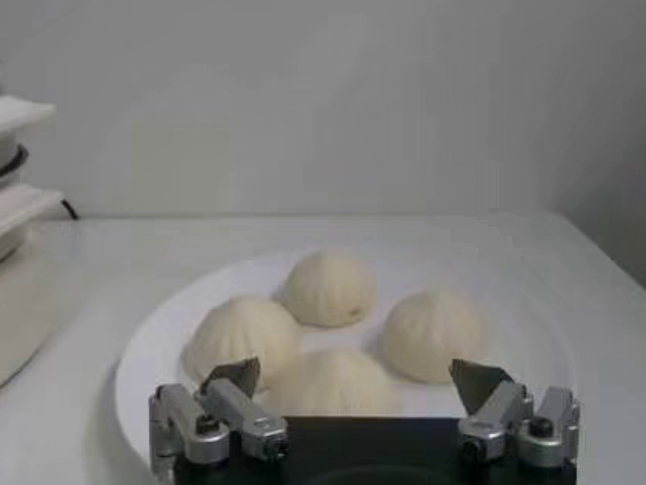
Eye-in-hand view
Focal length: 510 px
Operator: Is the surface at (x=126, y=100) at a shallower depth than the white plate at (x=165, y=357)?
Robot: nope
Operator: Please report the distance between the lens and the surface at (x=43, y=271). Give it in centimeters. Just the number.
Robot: 43
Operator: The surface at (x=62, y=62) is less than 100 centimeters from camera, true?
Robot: yep
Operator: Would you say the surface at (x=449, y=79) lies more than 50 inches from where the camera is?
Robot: nope
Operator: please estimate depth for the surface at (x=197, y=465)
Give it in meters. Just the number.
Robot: 0.14
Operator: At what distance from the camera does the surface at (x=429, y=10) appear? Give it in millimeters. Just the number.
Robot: 572
